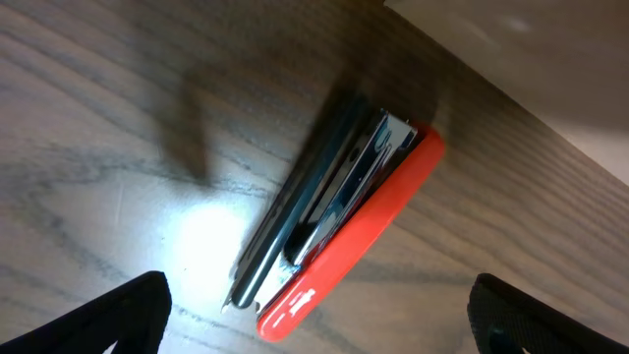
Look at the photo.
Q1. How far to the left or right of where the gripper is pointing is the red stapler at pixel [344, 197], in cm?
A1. 1.0 cm to the right

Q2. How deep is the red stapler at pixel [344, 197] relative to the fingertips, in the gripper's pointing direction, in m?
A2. 0.027 m

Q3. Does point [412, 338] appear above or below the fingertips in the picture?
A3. below

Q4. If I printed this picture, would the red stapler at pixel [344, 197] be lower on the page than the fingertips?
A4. no

